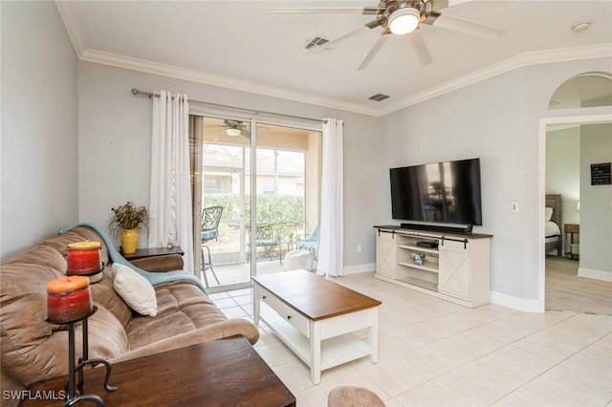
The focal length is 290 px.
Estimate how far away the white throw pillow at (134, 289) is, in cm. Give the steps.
Opposite edges: (111, 266), (157, 312)
Physical size ≈ 44.1 cm
Size in pixels = √((157 - 111)² + (312 - 266)²) = 65 px
Distance = focal length · physical size / size in pixels = 290 · 44.1 / 65 = 196.8 cm
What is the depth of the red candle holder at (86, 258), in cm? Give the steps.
Opposite edges: (66, 258), (101, 258)
Physical size ≈ 11.7 cm
Size in pixels = 101 - 66 = 35 px
Distance = focal length · physical size / size in pixels = 290 · 11.7 / 35 = 96.9 cm
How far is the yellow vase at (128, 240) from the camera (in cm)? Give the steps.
Opposite edges: (129, 229), (129, 254)
Physical size ≈ 27.4 cm
Size in pixels = 254 - 229 = 25 px
Distance = focal length · physical size / size in pixels = 290 · 27.4 / 25 = 317.8 cm
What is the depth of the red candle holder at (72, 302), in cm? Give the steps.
Opposite edges: (69, 276), (69, 322)
Physical size ≈ 12.6 cm
Size in pixels = 322 - 276 = 46 px
Distance = focal length · physical size / size in pixels = 290 · 12.6 / 46 = 79.4 cm
